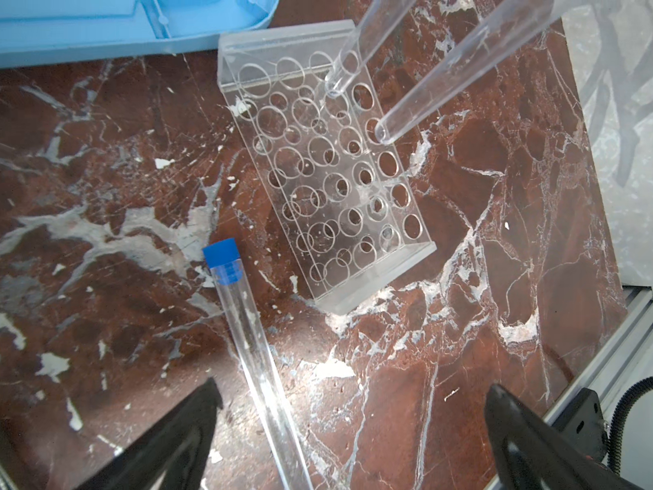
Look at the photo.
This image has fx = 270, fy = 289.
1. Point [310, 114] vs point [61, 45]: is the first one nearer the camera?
no
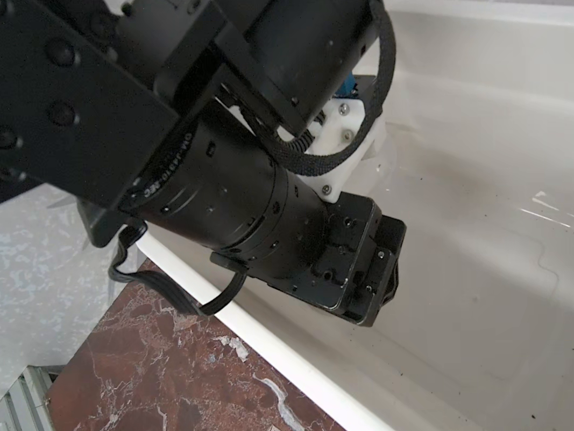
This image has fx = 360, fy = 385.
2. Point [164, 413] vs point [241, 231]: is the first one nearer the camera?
no
